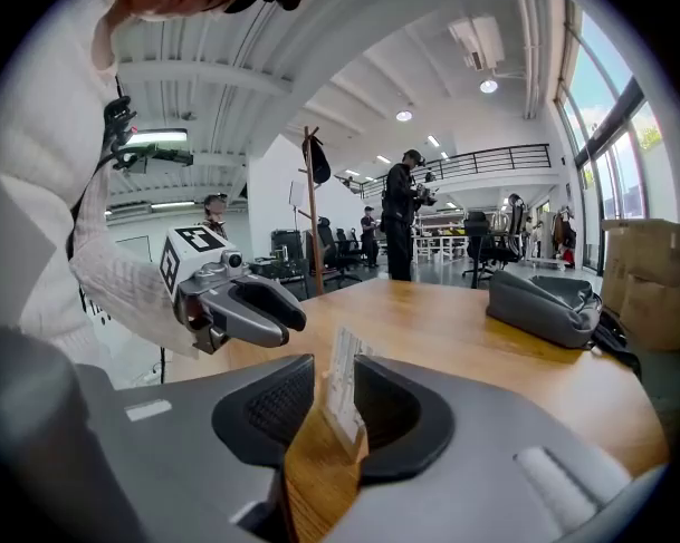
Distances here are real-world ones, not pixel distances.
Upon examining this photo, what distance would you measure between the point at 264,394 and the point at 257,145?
3.25 meters

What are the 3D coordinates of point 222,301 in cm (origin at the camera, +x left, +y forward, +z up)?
(11.6, 14.5, -3.0)

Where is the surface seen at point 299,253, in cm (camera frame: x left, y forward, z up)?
(75.2, 309.4, 33.4)

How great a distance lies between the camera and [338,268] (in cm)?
279.0

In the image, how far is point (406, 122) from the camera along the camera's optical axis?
161.21 inches

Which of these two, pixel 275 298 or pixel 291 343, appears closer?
pixel 275 298

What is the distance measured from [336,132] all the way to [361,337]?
6.14 m

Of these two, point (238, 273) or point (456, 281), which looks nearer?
point (238, 273)

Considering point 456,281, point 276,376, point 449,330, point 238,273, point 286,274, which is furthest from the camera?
point 456,281

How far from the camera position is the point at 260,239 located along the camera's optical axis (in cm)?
280.5

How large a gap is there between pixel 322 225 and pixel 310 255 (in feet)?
3.51

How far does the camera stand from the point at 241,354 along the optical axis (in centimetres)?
33.6

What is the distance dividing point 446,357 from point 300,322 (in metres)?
0.30

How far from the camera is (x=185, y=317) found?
0.472 feet

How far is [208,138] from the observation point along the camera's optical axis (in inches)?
71.17

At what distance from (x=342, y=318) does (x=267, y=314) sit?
1.282 feet

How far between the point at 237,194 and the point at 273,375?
5.01 metres

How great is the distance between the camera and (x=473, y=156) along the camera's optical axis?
155.54 inches

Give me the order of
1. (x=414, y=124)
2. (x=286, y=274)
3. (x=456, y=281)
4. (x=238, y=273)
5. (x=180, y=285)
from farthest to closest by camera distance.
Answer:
(x=414, y=124), (x=456, y=281), (x=286, y=274), (x=238, y=273), (x=180, y=285)

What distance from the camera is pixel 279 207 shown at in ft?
9.88

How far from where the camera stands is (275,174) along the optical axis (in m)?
2.82

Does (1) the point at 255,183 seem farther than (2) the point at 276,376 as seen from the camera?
Yes

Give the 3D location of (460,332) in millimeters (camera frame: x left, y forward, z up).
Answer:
(-301, 359, -153)
